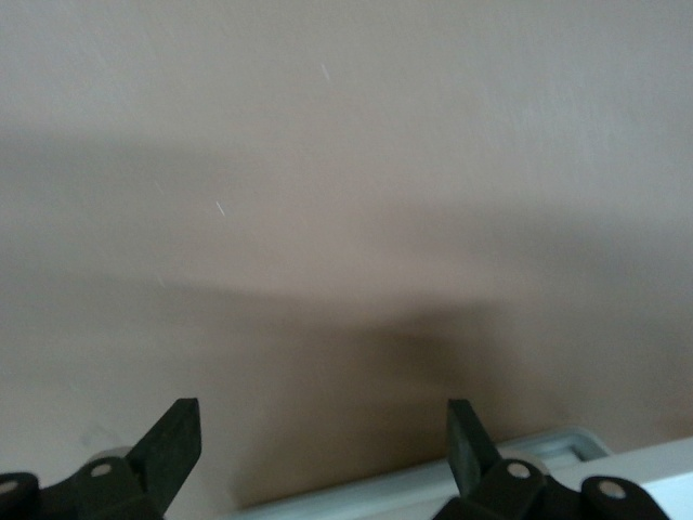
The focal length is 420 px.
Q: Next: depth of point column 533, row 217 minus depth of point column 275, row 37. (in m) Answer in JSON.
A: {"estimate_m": 0.040}
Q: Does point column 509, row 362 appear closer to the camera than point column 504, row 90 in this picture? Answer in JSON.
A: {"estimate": false}
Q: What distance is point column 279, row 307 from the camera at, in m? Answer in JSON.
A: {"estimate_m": 0.260}
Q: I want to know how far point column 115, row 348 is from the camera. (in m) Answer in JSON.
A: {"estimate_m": 0.261}
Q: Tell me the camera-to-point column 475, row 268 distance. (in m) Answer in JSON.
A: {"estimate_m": 0.262}
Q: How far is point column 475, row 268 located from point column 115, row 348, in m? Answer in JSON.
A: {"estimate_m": 0.231}
